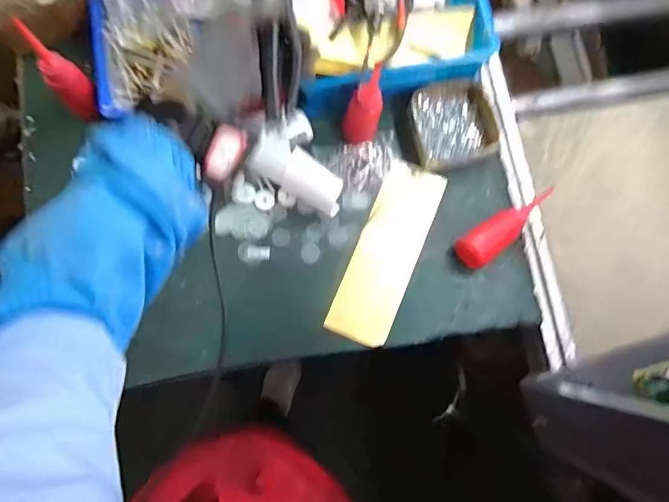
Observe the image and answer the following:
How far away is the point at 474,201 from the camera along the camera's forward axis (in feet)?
2.118

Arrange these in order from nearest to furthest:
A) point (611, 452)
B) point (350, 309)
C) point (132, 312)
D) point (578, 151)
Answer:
point (132, 312), point (611, 452), point (350, 309), point (578, 151)

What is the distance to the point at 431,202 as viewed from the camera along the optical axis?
0.644 meters

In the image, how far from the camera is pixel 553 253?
2.189ft

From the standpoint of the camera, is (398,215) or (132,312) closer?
(132,312)

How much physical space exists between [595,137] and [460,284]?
326 millimetres

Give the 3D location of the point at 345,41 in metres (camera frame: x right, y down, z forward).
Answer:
(0.014, -0.285, 0.608)

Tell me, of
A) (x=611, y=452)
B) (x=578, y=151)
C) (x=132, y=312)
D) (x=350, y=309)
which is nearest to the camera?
(x=132, y=312)

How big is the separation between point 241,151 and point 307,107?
26.7 cm

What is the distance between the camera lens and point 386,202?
64.1 cm

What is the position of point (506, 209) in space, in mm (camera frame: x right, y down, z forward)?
(242, -58, 628)

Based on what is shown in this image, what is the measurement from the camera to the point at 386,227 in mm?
636

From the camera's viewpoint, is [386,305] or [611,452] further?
[386,305]

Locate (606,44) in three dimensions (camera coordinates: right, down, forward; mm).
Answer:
(700, -530, 1146)

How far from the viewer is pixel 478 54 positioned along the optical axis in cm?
62.4

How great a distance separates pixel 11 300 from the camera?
0.271 meters

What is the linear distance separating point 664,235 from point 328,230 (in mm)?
511

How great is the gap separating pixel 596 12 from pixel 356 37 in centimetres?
42.2

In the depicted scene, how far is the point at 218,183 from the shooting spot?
0.386 m

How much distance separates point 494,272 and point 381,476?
1088 mm

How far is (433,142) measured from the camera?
639mm

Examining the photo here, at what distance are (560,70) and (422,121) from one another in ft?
1.551
